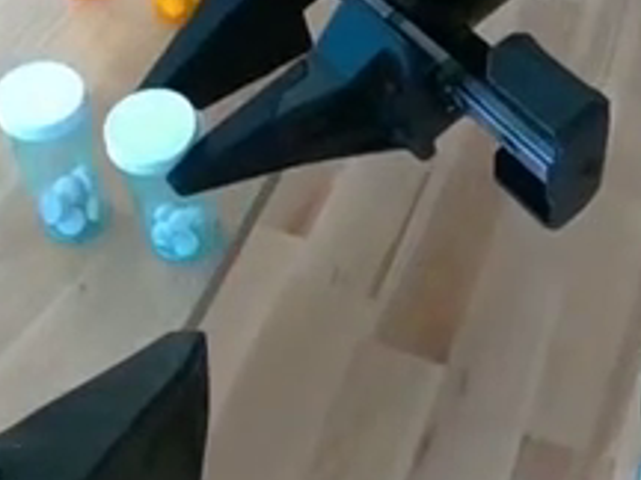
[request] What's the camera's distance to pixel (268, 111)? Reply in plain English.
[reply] Looking through the camera, pixel (268, 111) is about 11.1 in away.
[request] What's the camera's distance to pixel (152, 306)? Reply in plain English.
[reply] Looking through the camera, pixel (152, 306) is about 12.2 in away.
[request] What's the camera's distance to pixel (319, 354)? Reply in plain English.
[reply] Looking through the camera, pixel (319, 354) is about 18.4 in away.
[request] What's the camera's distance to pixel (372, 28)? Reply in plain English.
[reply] Looking through the camera, pixel (372, 28) is about 11.2 in away.
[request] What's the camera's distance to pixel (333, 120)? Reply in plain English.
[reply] Looking through the camera, pixel (333, 120) is about 11.3 in away.
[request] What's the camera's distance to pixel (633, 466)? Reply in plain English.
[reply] Looking through the camera, pixel (633, 466) is about 17.1 in away.
